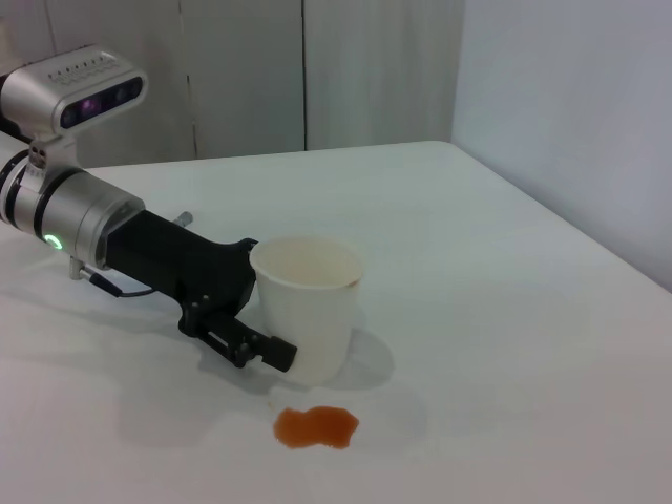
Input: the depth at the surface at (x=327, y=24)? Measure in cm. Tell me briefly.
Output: The distance from the camera to the surface at (x=327, y=24) is 176.3cm.
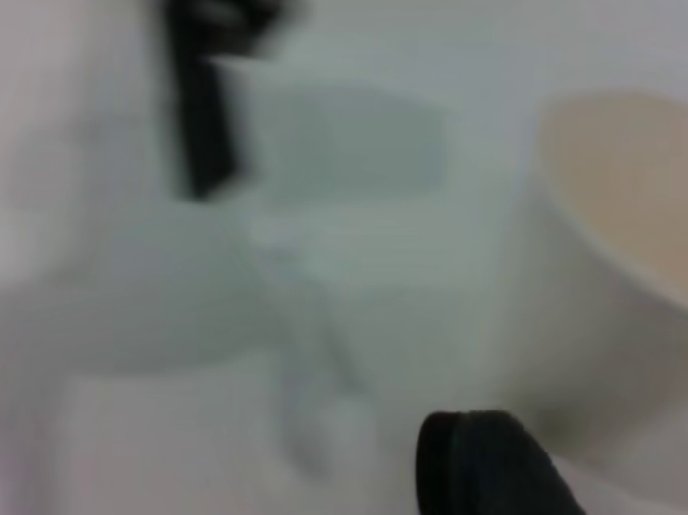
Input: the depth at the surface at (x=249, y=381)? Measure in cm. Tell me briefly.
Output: The distance from the camera to the surface at (x=249, y=381) is 22.9cm.
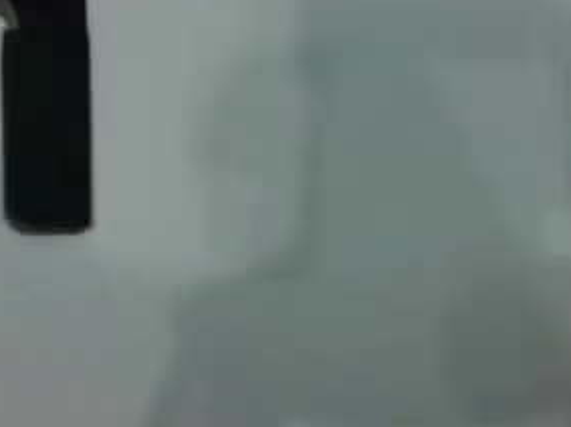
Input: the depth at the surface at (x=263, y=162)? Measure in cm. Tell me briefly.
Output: The distance from the camera to the surface at (x=263, y=162) is 27.0cm.
